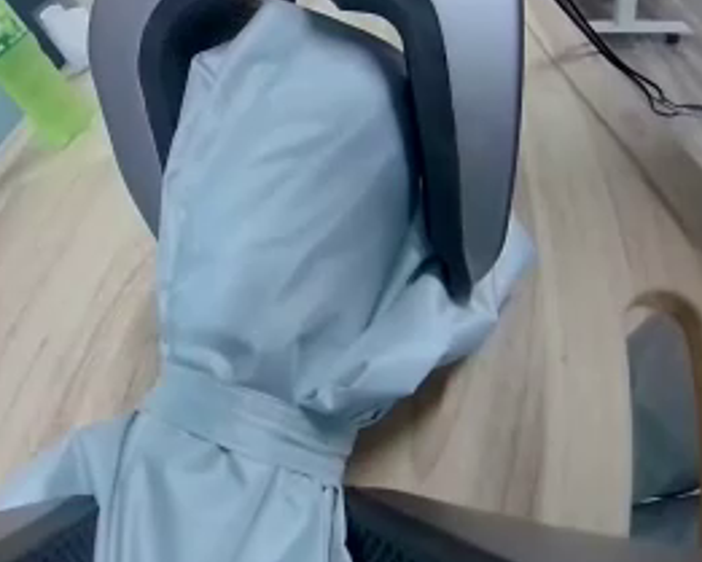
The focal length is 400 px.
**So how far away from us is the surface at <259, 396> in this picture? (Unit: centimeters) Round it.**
~11 cm.

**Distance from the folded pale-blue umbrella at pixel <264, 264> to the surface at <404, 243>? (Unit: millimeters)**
~40 mm.

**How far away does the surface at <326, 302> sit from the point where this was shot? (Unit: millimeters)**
~102 mm.

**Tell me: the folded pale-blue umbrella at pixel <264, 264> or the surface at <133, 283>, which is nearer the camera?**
The folded pale-blue umbrella at pixel <264, 264>.

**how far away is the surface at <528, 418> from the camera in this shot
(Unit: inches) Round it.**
~5 in.

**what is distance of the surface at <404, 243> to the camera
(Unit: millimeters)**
~114 mm.

